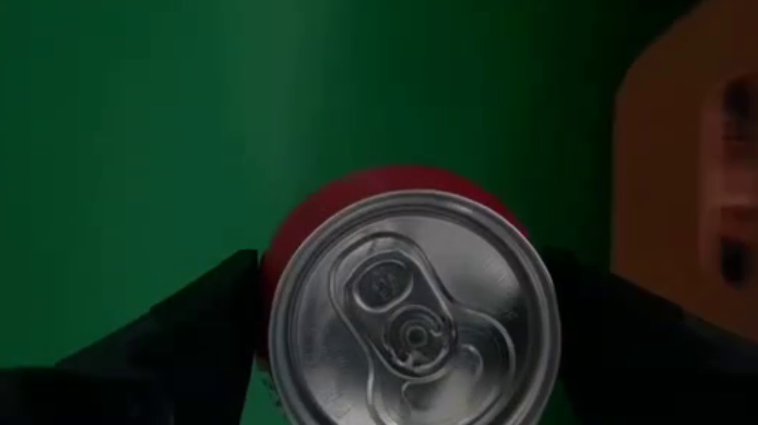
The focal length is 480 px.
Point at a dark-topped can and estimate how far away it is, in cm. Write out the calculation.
Location: (415, 323)
Edge pixels: (271, 311), (555, 307)
Apparent size = sqrt((555 - 271)^2 + (311 - 307)^2) = 284 px
Real size: about 5.4 cm
Depth = focal length * real size / apparent size = 480 * 5.4 / 284 = 9.1 cm
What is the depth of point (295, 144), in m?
0.226
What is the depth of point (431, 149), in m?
0.226
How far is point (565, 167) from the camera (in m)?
0.226
